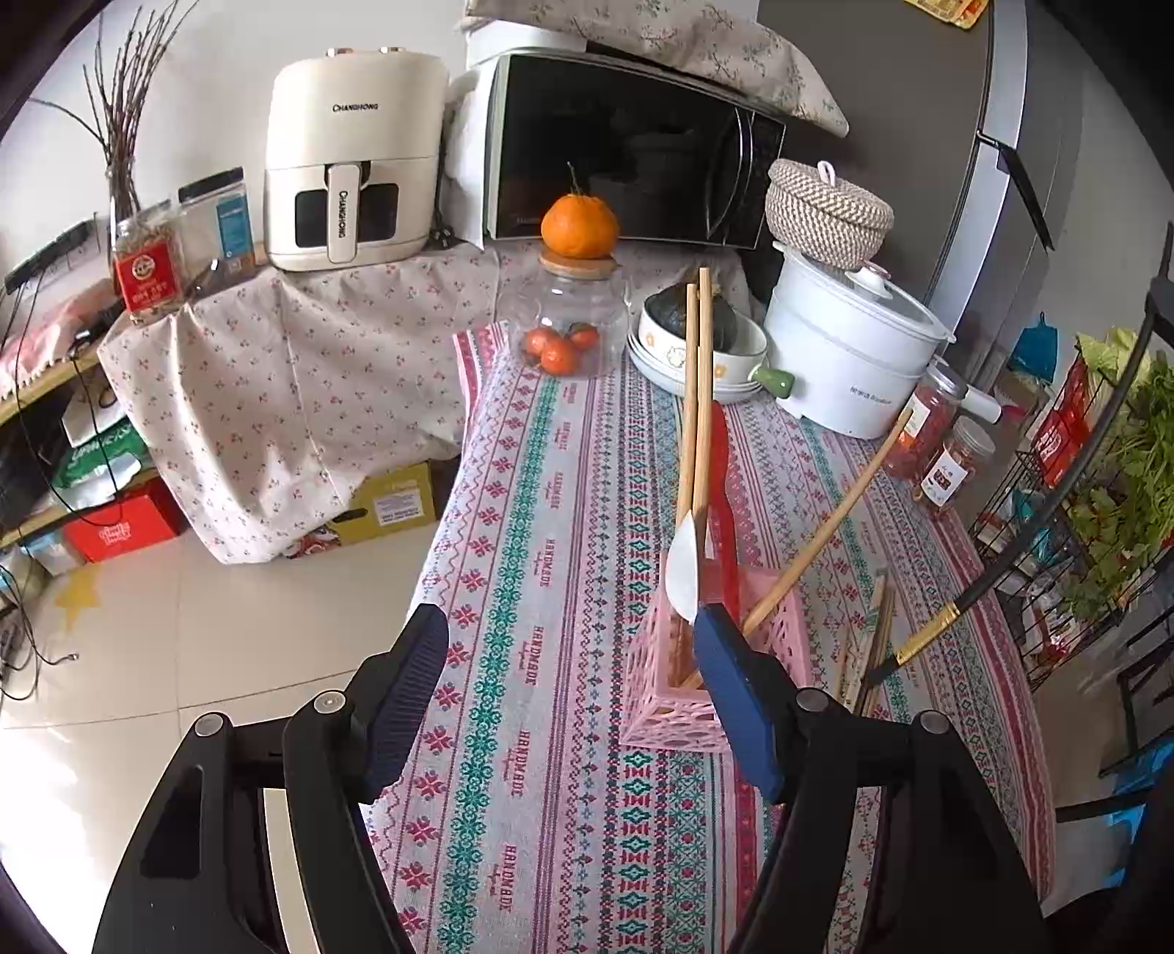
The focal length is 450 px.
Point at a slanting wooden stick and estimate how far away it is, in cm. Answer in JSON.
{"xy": [830, 529], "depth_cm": 20.5}
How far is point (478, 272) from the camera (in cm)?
54.7
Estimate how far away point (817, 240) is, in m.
0.423
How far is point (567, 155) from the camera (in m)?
0.433
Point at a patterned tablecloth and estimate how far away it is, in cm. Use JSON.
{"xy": [529, 588], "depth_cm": 30.9}
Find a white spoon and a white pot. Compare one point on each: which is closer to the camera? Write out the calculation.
White spoon: at (684, 566), depth ≈ 18.4 cm
White pot: at (852, 353), depth ≈ 41.3 cm
Compare the depths: 18.4 < 41.3
Answer: white spoon
